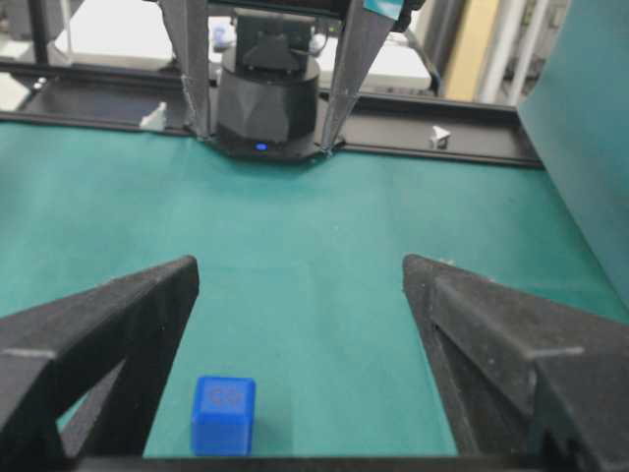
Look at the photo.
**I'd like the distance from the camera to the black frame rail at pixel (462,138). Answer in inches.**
Roughly 32.6 in.

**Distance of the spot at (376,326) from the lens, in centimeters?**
Roughly 54.1 cm.

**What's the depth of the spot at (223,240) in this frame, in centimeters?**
Roughly 60.7 cm.

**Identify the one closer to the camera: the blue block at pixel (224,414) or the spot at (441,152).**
The blue block at pixel (224,414).

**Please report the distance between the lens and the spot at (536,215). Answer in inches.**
Roughly 28.2 in.

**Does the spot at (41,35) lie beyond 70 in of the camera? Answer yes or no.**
No.

